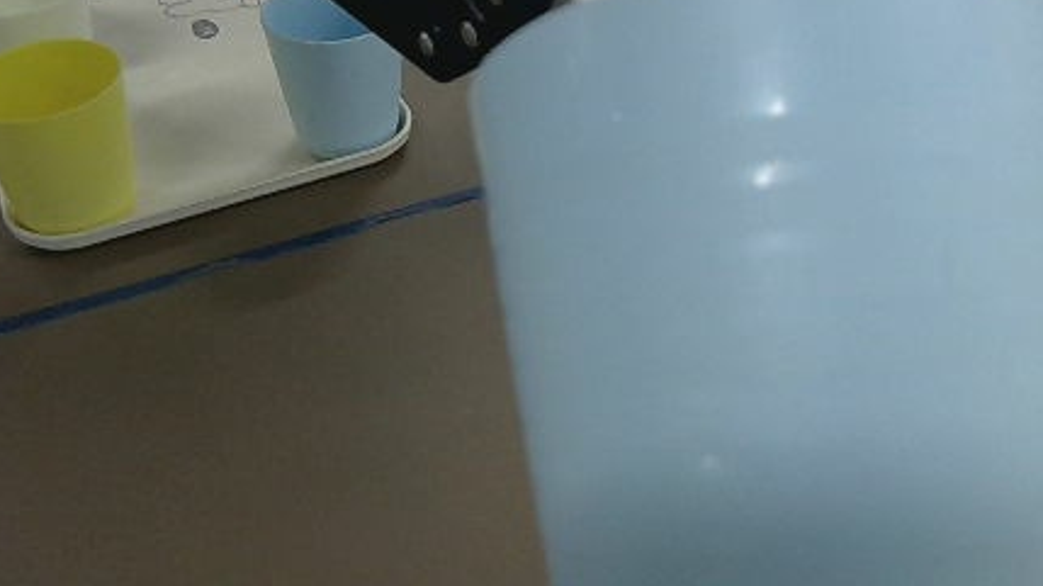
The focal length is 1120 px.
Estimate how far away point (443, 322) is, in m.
0.528
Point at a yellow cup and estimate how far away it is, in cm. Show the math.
Position in the image: (44, 147)
Endpoints: (33, 45), (61, 232)
Span in pixels = √((61 − 33)² + (232 − 45)²) = 189 px
Real span ≈ 9.7 cm
Distance from the camera = focal length × real span / span in pixels = 1120 × 9.7 / 189 = 57.5 cm
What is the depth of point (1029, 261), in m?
0.135
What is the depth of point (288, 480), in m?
0.455
